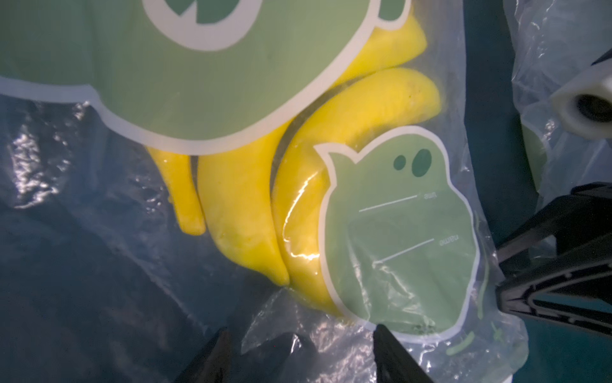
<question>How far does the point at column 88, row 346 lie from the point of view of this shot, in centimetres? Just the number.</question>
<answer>8.1</answer>
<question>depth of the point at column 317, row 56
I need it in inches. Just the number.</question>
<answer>3.3</answer>
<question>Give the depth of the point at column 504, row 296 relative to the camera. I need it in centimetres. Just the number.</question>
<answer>14.2</answer>
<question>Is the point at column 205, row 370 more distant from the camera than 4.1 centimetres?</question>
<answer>Yes.</answer>
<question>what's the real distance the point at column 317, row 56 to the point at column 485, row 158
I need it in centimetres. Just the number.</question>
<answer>16.6</answer>
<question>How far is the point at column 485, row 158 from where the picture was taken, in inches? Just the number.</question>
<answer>6.7</answer>
